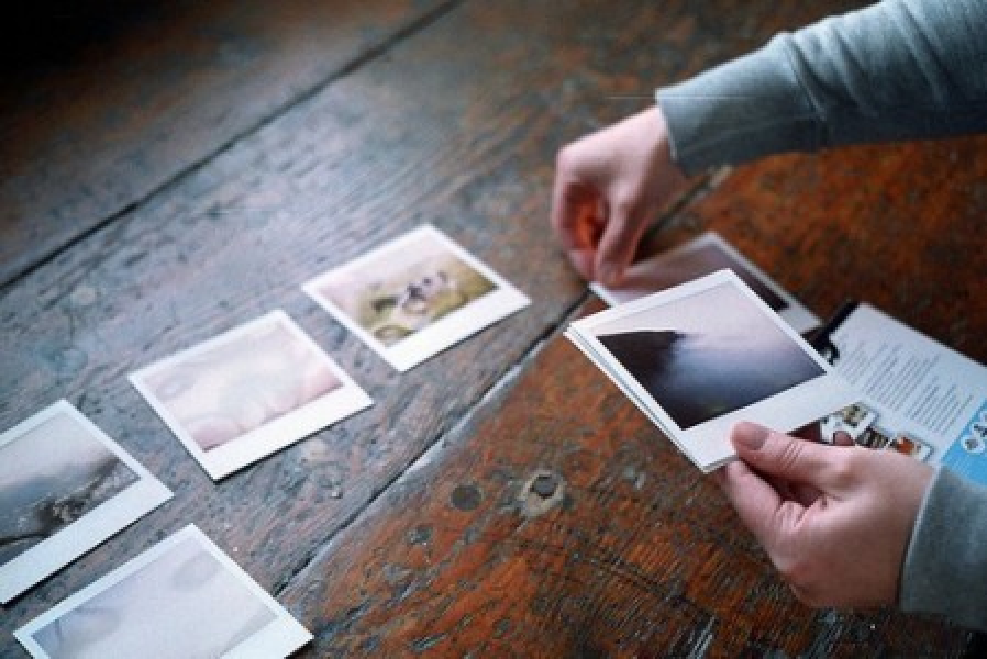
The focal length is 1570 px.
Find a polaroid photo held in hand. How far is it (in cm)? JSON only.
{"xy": [711, 363], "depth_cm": 71.2}
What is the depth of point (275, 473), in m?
0.758
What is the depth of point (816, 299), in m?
0.856
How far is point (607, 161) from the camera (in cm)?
86.2
